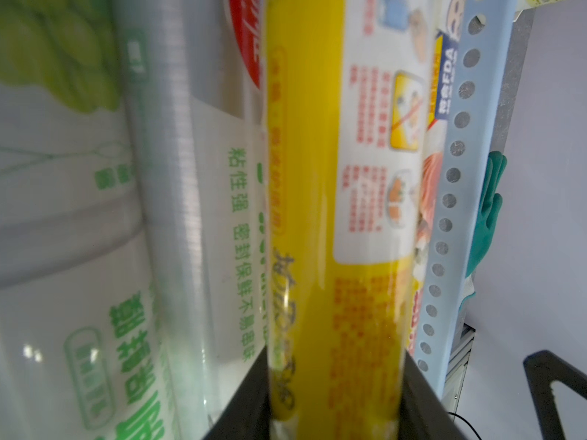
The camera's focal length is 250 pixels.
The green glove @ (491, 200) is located 34.8 cm from the end effector's fingertips.
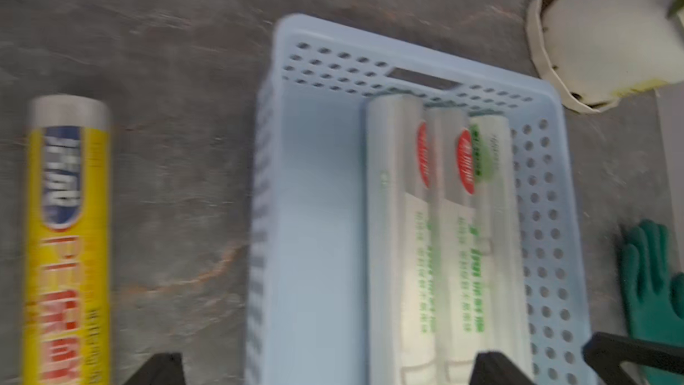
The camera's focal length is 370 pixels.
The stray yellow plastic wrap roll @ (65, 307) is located 16.9 cm from the end effector's fingertips.
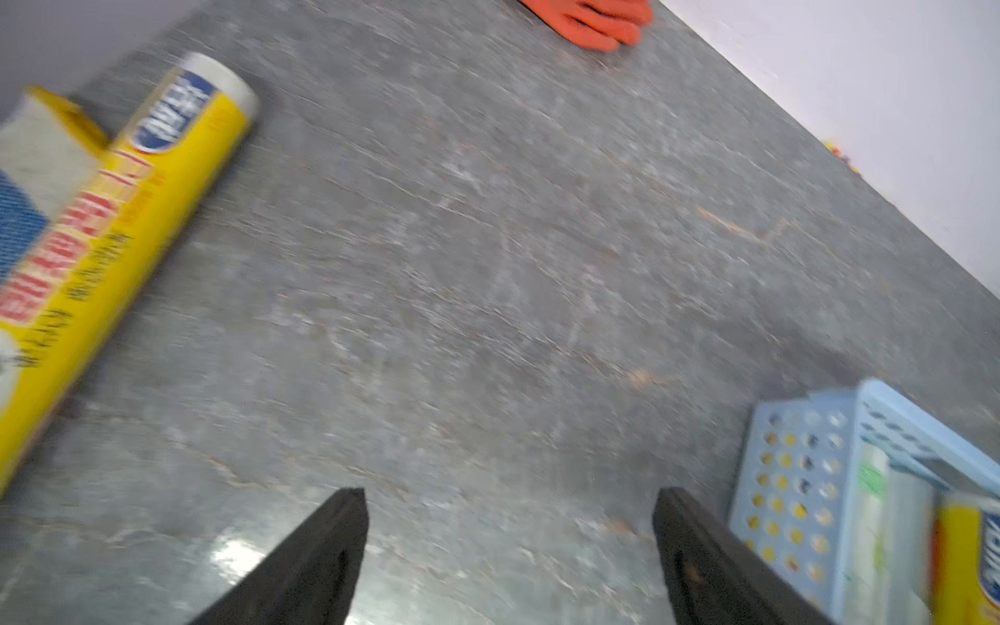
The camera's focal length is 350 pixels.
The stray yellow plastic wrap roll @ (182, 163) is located 24.8 cm from the end effector's fingertips.
